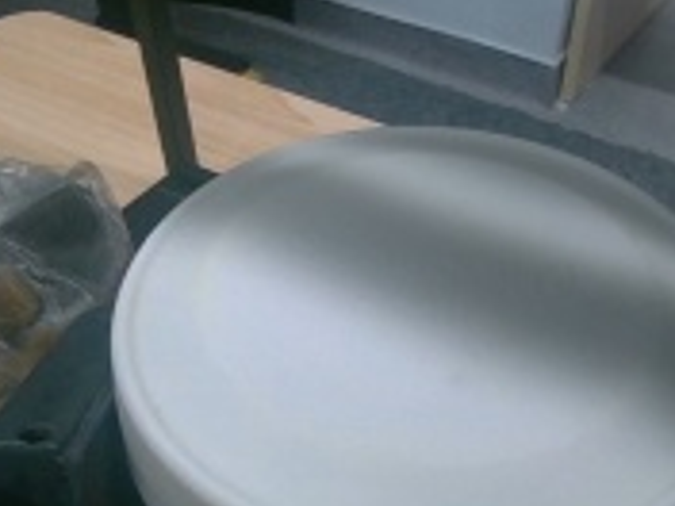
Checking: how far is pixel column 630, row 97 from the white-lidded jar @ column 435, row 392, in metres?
The actual distance between pixel column 630, row 97 and the white-lidded jar @ column 435, row 392 is close to 1.73 m.
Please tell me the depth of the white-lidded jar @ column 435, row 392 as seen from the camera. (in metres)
The white-lidded jar @ column 435, row 392 is at a depth of 0.07 m.
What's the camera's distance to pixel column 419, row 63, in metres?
The distance between the lens and pixel column 419, row 63 is 1.80 m.
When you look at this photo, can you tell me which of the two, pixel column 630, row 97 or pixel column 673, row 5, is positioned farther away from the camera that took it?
Comparing pixel column 673, row 5 and pixel column 630, row 97, the more distant object is pixel column 673, row 5.
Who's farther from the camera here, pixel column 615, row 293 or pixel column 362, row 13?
Between pixel column 615, row 293 and pixel column 362, row 13, the one lying at greater depth is pixel column 362, row 13.
